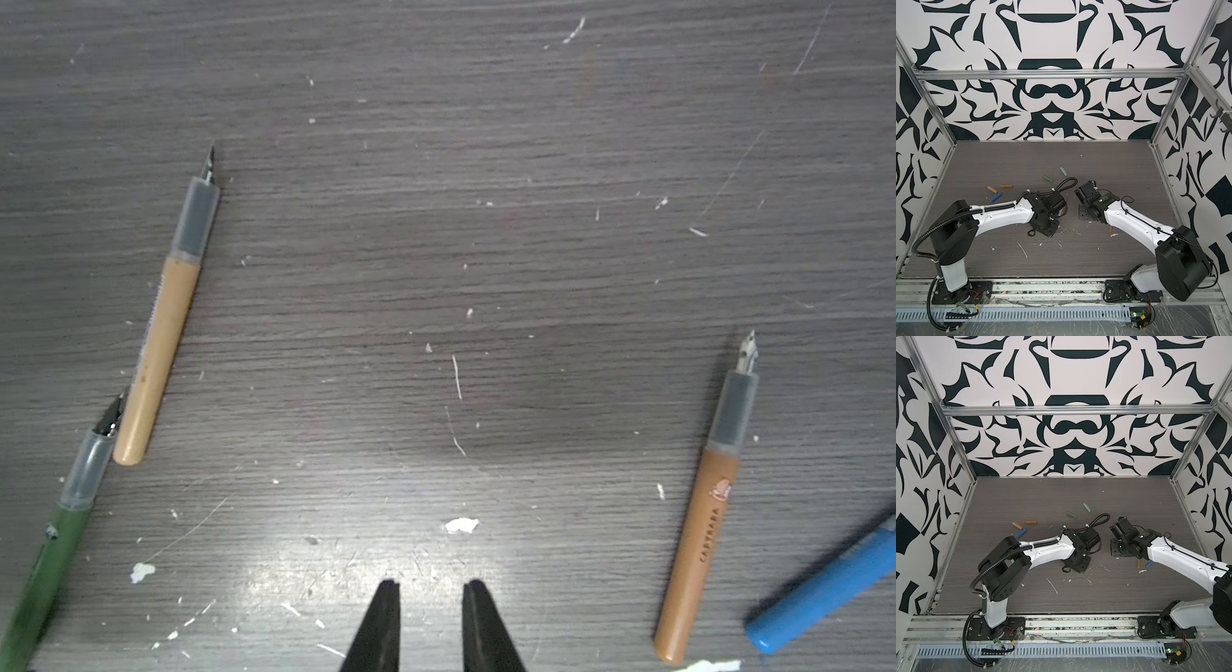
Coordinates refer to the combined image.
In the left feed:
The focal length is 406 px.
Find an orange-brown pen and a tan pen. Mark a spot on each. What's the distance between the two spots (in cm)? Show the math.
Orange-brown pen: pixel (702, 528), depth: about 15.5 cm
Tan pen: pixel (159, 340), depth: about 16.0 cm
Offset in the image plane: about 22.1 cm
Depth offset = 16.0 - 15.5 = 0.5 cm
Distance = sqrt(offset in the image plane^2 + depth offset^2) = sqrt(22.1^2 + 0.5^2) = 22.1 cm
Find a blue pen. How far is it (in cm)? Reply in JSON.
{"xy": [859, 566], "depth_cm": 15.5}
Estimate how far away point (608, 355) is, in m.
0.164
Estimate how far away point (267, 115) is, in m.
0.166
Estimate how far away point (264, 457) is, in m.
0.170
